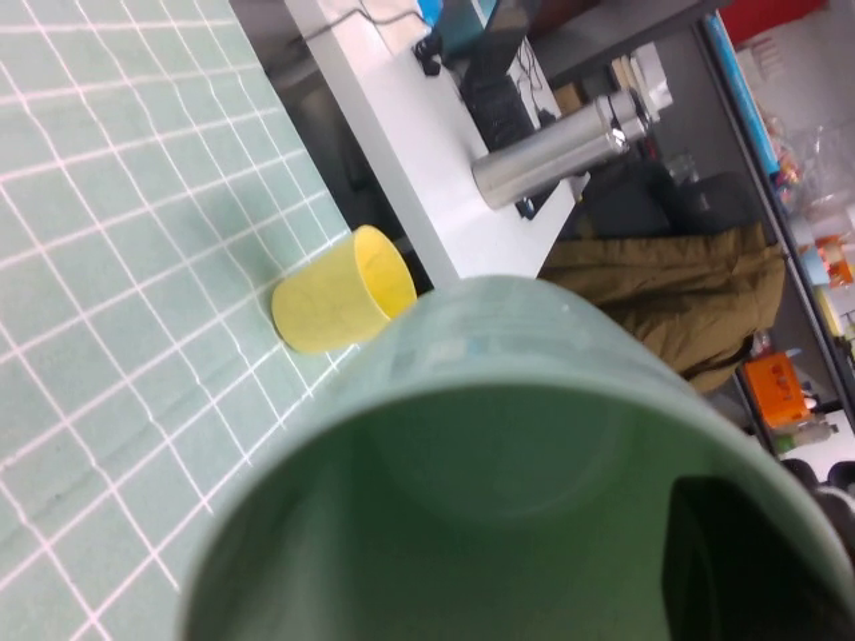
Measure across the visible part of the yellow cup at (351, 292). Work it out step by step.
Actual size ~ 10.3 cm
Endpoints: (283, 338), (403, 258)
Size in pixels = sqrt((403 - 283)**2 + (338 - 258)**2) = 144 px
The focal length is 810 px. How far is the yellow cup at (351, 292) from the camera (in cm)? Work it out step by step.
Distance from the camera = focal length * actual size / size in pixels = 810 * 10.3 / 144 = 57.9 cm
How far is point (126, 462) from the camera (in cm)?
40.6
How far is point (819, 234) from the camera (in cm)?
236.7
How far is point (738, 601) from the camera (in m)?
0.082
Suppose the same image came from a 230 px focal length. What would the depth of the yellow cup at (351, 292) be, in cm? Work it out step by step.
Distance from the camera = focal length * actual size / size in pixels = 230 * 10.3 / 144 = 16.5 cm
